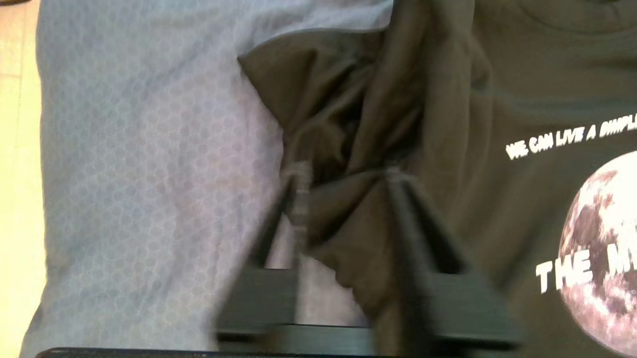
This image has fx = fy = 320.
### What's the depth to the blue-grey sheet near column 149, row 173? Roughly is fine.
18 centimetres.

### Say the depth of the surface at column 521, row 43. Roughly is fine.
18 centimetres.

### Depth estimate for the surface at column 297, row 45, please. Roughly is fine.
16 centimetres.

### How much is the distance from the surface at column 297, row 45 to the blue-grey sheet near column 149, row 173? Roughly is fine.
11 centimetres.

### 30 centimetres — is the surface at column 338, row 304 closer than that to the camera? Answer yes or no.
Yes.

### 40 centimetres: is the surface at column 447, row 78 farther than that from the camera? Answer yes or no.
No.

